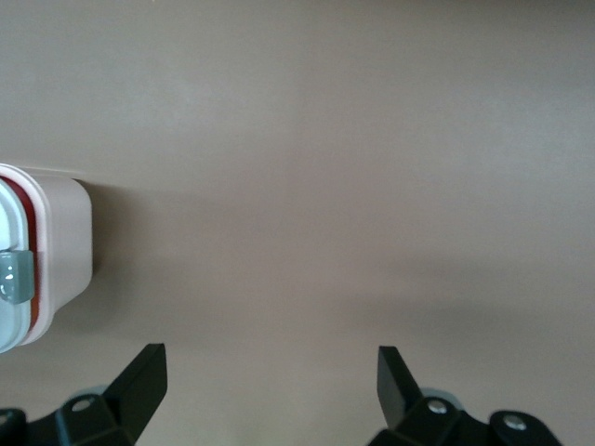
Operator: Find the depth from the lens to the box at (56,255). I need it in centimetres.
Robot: It's 46.0 centimetres away.
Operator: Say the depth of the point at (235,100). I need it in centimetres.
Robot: Maybe 54.1 centimetres.
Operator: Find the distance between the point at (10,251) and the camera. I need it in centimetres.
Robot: Somewhere near 41.3 centimetres.
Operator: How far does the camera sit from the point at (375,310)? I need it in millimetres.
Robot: 591 millimetres or so.
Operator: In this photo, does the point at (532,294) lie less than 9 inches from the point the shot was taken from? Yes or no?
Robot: No
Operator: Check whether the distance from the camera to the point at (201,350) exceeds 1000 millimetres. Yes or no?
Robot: No
